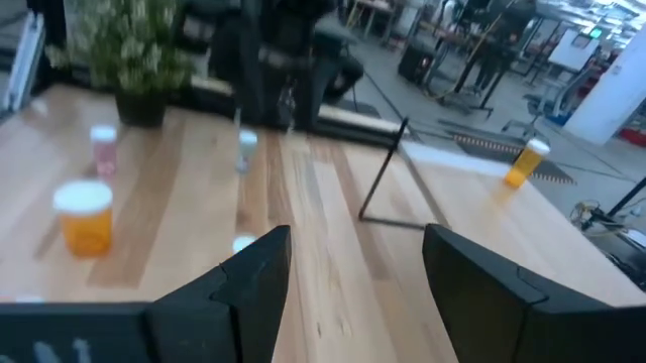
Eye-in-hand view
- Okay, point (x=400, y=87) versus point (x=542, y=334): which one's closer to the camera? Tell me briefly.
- Should be point (x=542, y=334).
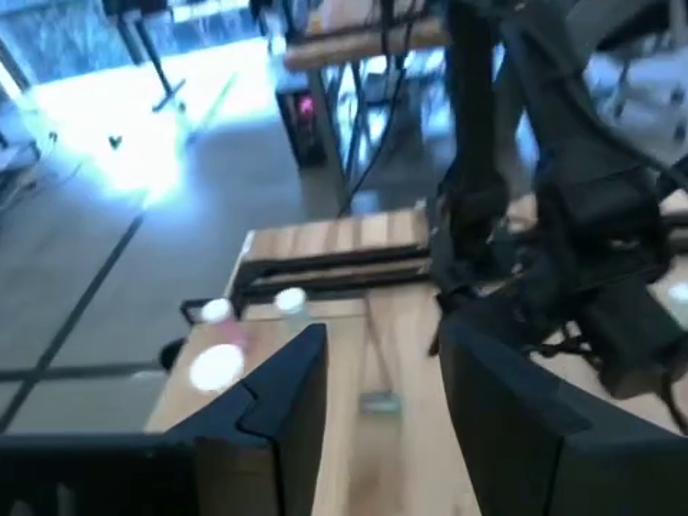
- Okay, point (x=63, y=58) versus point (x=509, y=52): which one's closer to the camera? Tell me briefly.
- Should be point (x=509, y=52).
